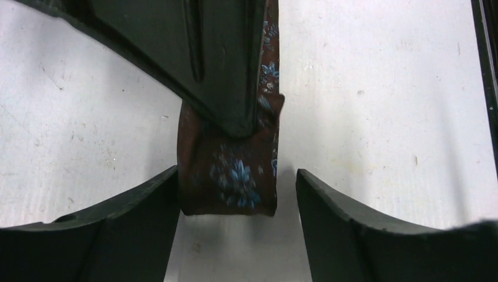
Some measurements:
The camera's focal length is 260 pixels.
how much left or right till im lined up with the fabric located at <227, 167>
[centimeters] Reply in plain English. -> Probably 0.4 centimeters left.
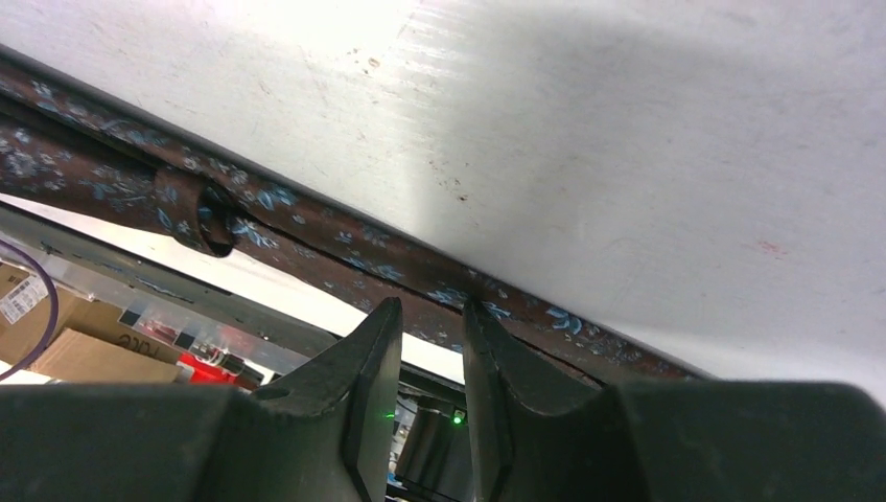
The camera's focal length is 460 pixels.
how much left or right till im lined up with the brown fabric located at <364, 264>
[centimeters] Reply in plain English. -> Probably 2.1 centimeters left.
